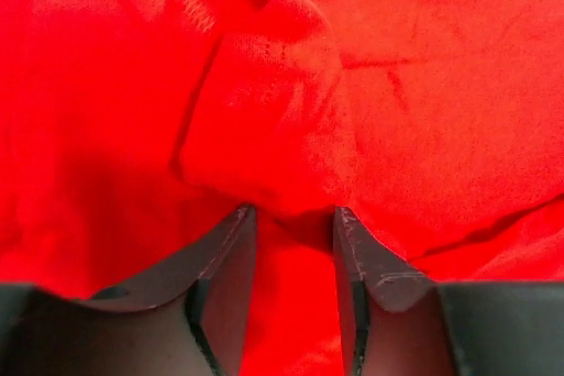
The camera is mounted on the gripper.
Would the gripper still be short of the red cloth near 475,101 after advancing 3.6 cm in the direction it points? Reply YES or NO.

YES.

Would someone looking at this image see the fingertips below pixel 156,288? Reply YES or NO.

NO.

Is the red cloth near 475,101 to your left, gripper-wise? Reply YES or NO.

NO.

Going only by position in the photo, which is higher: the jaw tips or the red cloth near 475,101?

The red cloth near 475,101.

